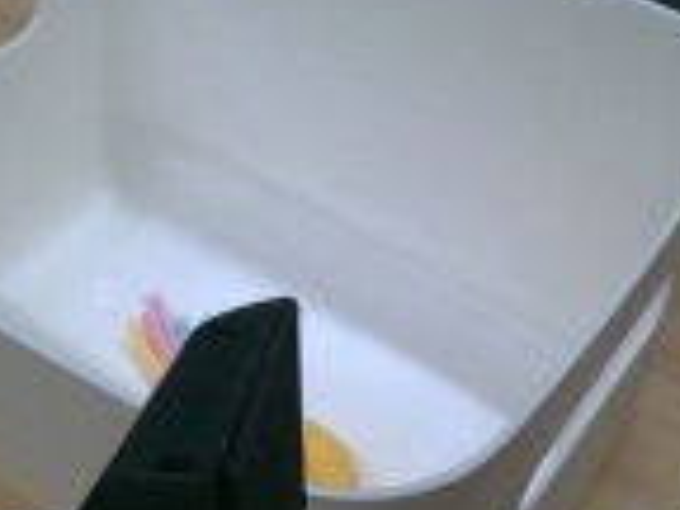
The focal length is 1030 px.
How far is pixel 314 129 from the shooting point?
41.2 centimetres

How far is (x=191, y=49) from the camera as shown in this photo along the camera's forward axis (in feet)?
1.39

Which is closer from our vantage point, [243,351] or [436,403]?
[243,351]

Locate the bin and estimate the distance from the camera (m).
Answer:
[210, 229], 0.439 m

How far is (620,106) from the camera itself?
30.9 centimetres

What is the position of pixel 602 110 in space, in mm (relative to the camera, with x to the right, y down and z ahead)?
(81, -44, 315)

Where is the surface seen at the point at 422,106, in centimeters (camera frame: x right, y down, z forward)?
(3.0, -5.2, 36.5)

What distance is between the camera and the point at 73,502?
0.31 metres

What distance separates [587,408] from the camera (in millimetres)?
265

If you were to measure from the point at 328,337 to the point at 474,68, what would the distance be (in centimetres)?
11.9

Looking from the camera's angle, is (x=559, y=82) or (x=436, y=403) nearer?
(x=559, y=82)

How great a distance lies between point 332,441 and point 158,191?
0.499 feet

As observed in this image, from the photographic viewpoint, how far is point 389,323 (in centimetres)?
39.6

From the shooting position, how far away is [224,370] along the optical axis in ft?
0.29

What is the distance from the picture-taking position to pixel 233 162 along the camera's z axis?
0.45 m

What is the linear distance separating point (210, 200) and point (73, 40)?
0.08 metres

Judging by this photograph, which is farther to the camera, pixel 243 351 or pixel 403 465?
pixel 403 465

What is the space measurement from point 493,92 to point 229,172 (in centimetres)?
14.6
